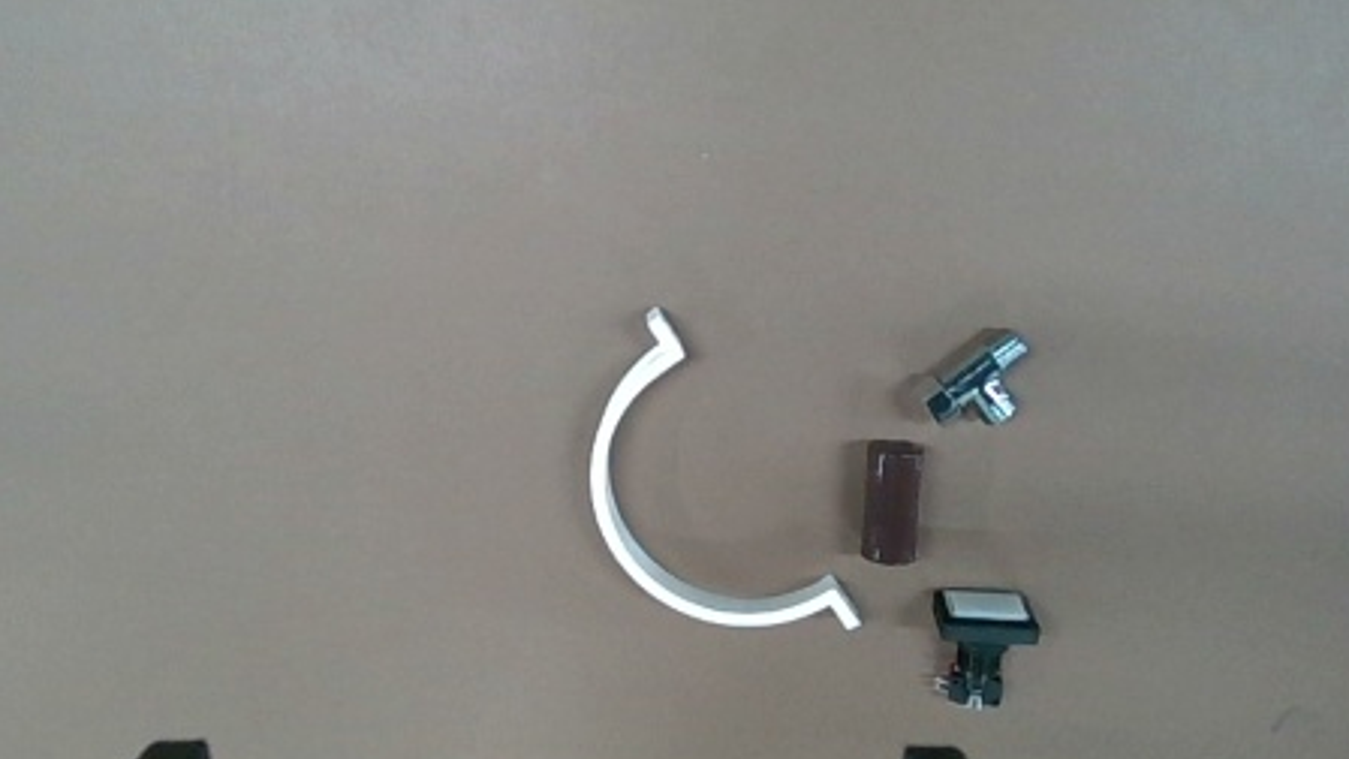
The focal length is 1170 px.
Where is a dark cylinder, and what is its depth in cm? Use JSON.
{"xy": [892, 501], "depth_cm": 60.5}
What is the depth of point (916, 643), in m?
0.64
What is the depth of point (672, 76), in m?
0.60
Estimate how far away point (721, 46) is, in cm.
59.2
